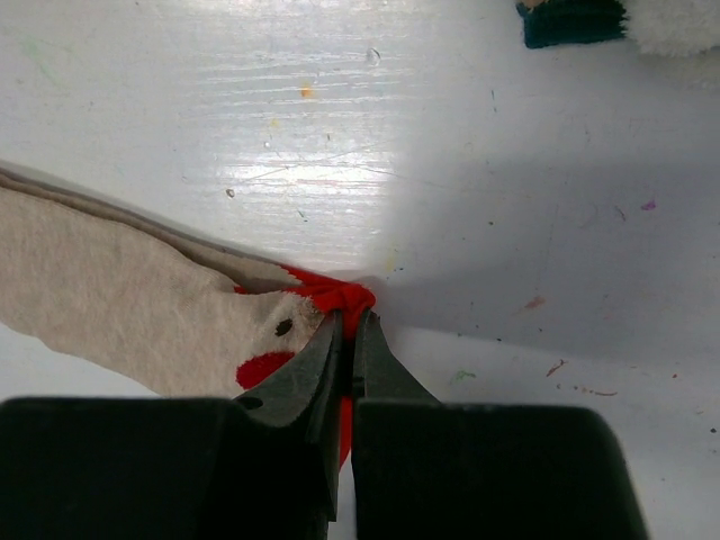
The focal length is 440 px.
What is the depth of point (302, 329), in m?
0.155
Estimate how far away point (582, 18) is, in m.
0.087
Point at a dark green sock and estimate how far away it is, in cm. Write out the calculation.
Location: (569, 17)
Edge pixels: (524, 26), (624, 17)
Apparent span = √((624 − 524)² + (26 − 17)²) = 100 px
True span ≈ 1.9 cm
Distance from the camera = focal length × true span ÷ apparent span = 440 × 1.9 ÷ 100 = 8.4 cm
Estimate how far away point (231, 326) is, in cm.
16.1
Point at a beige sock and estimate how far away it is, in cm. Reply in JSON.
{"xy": [124, 304], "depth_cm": 17.6}
